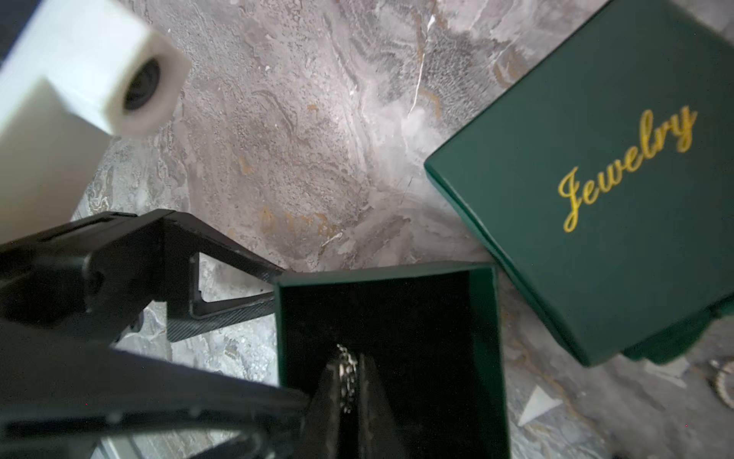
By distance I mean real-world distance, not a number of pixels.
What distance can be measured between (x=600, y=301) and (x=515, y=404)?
0.209 feet

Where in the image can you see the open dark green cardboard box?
[492, 337]

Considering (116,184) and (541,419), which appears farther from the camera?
(116,184)

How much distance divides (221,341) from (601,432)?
0.206 meters

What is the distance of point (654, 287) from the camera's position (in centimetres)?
7.5

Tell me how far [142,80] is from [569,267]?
0.473 feet

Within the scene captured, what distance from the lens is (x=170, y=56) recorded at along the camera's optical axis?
3.23 inches

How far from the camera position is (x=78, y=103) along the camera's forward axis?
7.1cm

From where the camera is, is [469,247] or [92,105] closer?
[92,105]

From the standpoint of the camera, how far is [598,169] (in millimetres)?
82

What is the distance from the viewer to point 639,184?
0.078 meters

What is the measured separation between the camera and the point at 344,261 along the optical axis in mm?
150

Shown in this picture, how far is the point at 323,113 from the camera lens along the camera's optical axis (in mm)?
161

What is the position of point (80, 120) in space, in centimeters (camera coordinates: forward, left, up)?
(8.0, 8.4, 3.1)

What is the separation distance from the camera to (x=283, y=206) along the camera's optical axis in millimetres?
167

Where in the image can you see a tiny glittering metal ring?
[344, 378]

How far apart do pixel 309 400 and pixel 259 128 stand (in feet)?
0.522

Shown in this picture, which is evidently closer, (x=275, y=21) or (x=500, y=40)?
(x=500, y=40)

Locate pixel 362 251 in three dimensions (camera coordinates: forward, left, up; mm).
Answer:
(146, -6, -13)
